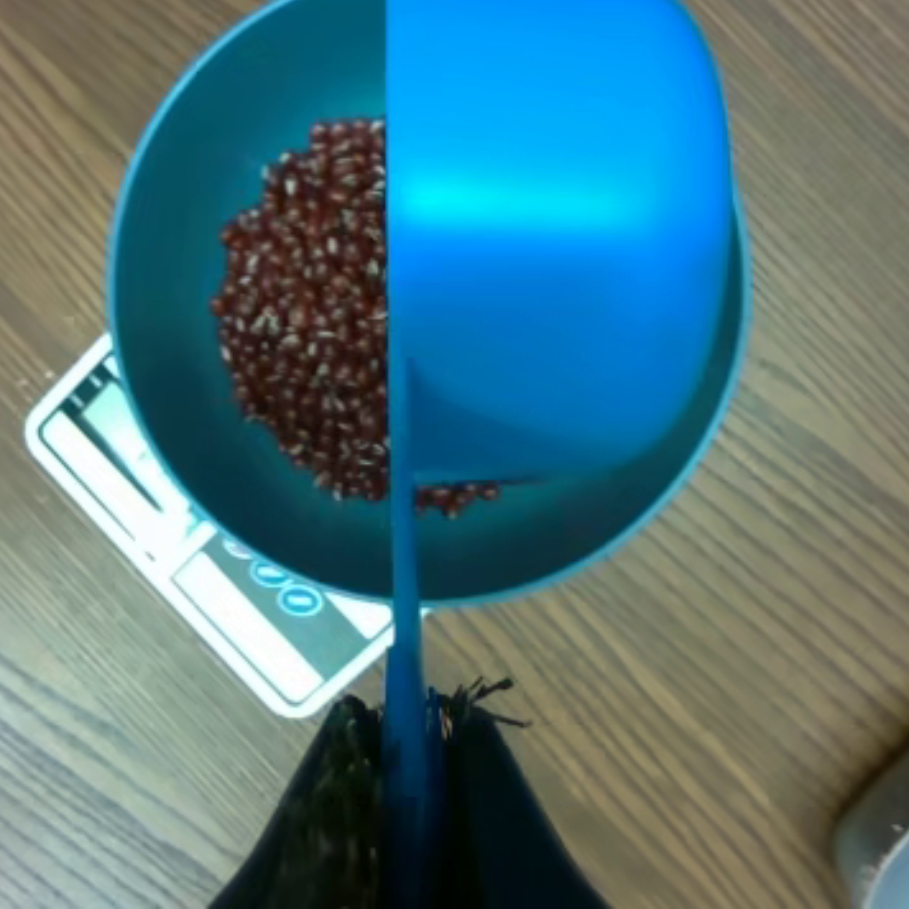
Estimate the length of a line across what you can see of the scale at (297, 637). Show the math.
True size ≈ 15.3 cm
Edge pixels: (53, 389), (350, 680)
Size in pixels = √((350 − 53)² + (680 − 389)²) = 416 px
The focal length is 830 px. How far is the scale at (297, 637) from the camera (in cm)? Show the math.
Distance from the camera = focal length × true size ÷ size in pixels = 830 × 15.3 ÷ 416 = 30.5 cm
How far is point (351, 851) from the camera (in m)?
0.065
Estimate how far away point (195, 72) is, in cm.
21.2
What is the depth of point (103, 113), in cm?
31.6
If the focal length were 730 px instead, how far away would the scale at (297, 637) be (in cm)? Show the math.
Distance from the camera = focal length × true size ÷ size in pixels = 730 × 15.3 ÷ 416 = 26.8 cm
